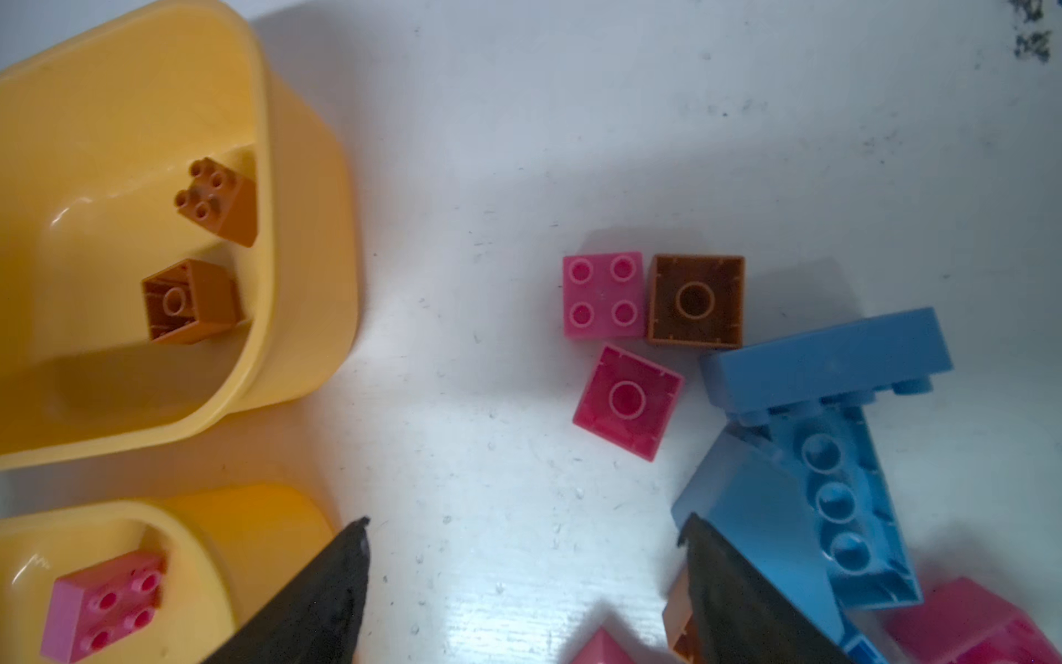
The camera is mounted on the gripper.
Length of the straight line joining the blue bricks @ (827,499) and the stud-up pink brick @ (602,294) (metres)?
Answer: 0.107 m.
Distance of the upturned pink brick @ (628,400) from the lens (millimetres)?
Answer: 142 mm.
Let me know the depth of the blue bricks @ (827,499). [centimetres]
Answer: 13.5 cm.
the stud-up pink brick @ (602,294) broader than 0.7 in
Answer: Yes.
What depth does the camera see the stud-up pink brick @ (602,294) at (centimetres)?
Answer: 14.9 cm.
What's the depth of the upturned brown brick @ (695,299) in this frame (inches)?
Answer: 5.7 in.
